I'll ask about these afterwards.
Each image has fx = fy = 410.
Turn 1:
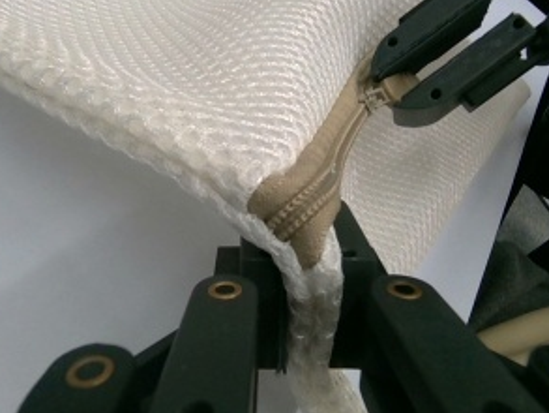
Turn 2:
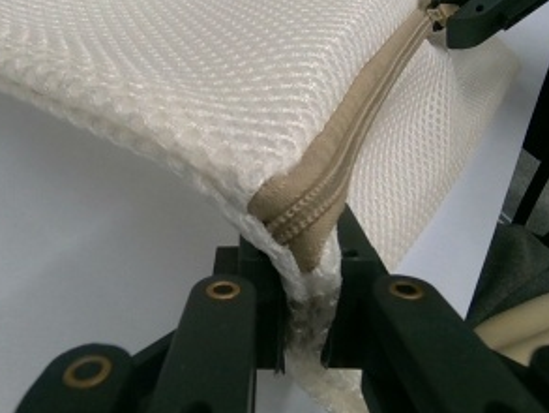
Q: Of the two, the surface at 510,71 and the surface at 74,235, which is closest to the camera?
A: The surface at 74,235.
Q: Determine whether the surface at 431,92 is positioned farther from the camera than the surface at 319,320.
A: Yes.
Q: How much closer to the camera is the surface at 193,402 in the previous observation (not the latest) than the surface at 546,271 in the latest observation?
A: 231 millimetres.
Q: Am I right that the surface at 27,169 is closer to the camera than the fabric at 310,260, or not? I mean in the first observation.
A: No.
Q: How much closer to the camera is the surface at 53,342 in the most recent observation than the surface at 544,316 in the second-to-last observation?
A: 158 millimetres.
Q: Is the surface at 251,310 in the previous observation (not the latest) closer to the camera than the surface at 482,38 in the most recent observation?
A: Yes.
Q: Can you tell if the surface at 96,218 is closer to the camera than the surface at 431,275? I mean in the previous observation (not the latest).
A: Yes.
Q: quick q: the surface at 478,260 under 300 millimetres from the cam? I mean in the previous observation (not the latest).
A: Yes.
